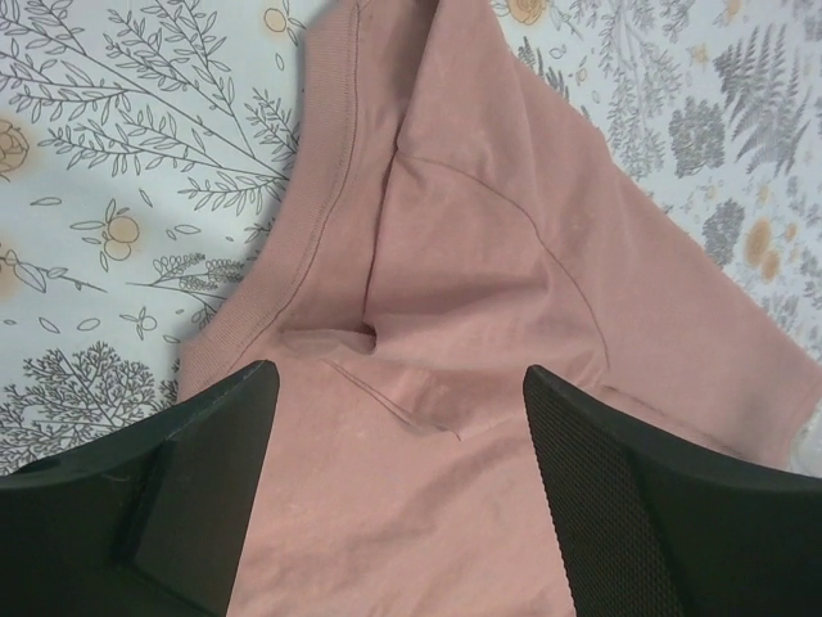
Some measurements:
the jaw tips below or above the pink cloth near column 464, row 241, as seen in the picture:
Below.
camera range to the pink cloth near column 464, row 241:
26.3 centimetres.
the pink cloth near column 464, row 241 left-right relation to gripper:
Right.
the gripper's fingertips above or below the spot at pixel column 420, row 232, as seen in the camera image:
Below.
